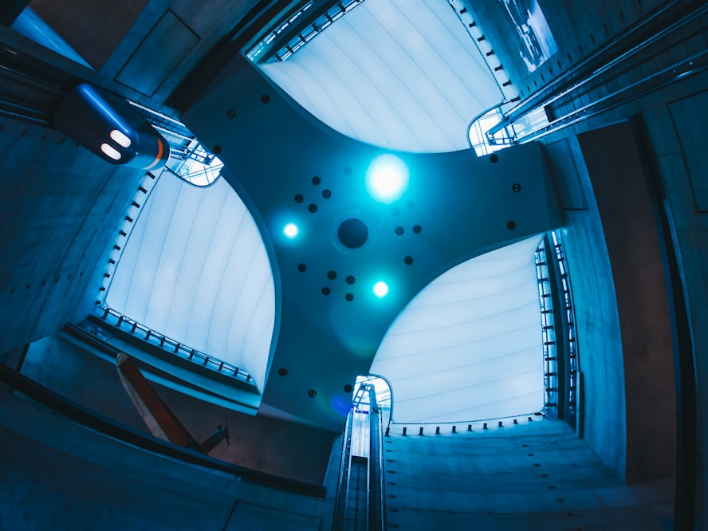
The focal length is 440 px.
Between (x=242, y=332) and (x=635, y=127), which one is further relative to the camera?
(x=242, y=332)

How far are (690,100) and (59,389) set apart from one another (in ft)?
37.8

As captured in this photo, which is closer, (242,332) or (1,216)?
(1,216)

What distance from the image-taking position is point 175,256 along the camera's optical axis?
10.8 meters

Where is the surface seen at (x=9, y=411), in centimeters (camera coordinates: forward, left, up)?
(544, 416, -176)

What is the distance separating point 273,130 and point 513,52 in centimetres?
455

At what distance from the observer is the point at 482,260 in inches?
360

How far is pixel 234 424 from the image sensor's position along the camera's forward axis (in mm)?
9770

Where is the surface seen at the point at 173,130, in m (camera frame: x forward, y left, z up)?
(8.32, 3.38, 2.54)

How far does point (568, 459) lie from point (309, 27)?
29.6ft

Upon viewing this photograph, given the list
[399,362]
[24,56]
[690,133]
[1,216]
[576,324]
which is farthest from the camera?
[399,362]

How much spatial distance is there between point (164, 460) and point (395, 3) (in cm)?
843

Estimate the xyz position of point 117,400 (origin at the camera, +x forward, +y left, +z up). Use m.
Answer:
(9.80, 5.19, -2.98)

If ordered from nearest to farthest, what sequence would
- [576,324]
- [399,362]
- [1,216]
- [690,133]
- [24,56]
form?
[690,133], [24,56], [1,216], [576,324], [399,362]

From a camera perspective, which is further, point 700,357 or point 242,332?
point 242,332

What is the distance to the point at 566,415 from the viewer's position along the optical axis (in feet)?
29.0

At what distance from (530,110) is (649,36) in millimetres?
3091

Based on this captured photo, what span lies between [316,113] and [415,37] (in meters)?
2.47

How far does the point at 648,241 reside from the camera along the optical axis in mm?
6495

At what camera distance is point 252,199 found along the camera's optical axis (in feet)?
29.2

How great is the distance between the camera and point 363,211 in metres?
9.09

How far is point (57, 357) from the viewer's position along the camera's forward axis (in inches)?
366

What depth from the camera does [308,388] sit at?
939 cm
